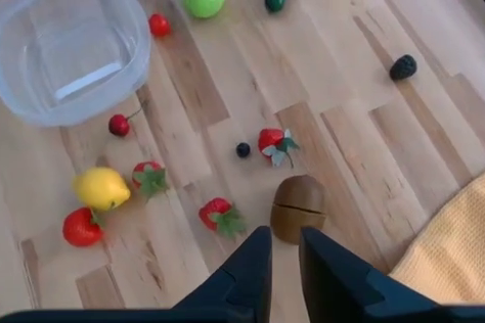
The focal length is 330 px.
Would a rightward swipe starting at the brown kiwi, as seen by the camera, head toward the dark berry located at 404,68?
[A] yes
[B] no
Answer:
A
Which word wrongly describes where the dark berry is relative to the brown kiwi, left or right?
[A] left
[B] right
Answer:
A
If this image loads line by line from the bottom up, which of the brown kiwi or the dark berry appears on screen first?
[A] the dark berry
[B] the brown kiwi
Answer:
B
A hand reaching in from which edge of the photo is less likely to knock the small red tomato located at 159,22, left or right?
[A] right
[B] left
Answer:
A
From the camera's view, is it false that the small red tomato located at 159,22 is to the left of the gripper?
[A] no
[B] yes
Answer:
A
